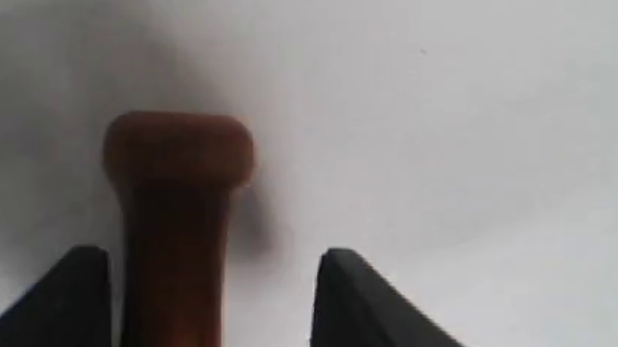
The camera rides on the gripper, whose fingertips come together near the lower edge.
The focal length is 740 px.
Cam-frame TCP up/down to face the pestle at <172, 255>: up
